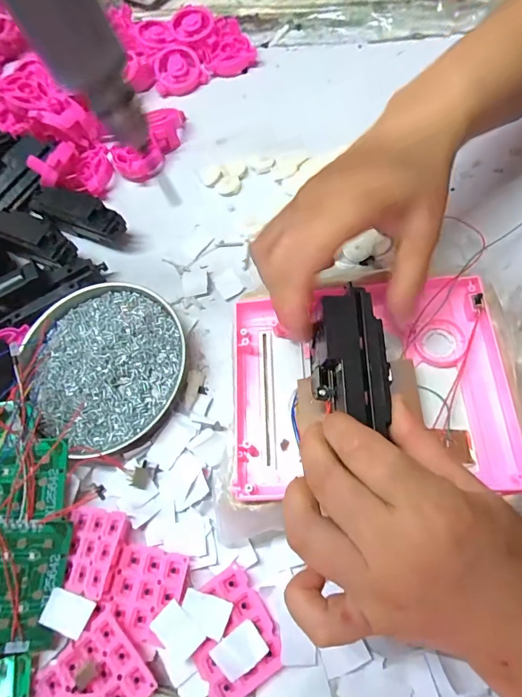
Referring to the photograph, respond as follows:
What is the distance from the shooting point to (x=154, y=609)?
25.4 cm

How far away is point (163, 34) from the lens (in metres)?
0.462

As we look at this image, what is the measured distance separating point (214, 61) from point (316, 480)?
452 mm

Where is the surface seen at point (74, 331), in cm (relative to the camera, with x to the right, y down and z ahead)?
(-15.3, -1.4, 34.0)

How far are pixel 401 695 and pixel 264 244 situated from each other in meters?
0.262

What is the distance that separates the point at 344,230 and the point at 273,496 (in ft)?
0.497

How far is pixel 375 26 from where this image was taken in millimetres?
432

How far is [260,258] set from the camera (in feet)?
0.802

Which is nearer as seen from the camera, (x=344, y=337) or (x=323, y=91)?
(x=344, y=337)

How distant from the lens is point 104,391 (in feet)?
1.053

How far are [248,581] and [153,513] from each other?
77 millimetres

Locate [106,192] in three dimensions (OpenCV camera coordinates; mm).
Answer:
(-152, -154, 409)

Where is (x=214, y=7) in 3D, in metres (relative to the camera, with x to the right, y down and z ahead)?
(-0.053, -0.387, 0.470)

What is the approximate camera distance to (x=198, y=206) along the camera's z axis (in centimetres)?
38.6

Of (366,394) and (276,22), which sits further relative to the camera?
(276,22)

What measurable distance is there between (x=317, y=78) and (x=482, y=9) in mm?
167

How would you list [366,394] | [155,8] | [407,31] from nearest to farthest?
[366,394], [407,31], [155,8]

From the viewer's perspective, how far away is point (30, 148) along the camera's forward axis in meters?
0.405

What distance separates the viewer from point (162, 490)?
287mm

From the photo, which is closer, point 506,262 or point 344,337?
point 344,337

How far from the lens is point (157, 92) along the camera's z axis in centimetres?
44.6

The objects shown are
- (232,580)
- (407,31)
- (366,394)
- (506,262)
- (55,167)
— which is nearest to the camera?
(366,394)

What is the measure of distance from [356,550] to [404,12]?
0.507m
